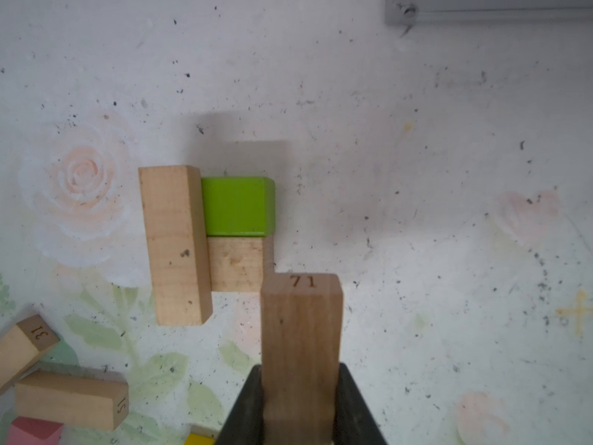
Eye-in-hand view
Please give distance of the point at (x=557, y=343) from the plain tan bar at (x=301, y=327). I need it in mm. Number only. 187
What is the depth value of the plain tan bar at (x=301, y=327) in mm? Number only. 74
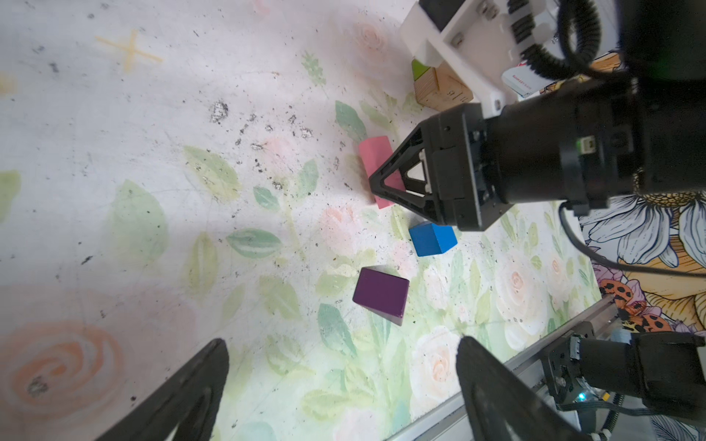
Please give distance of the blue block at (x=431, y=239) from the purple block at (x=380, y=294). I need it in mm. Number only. 77
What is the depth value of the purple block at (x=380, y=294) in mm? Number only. 205
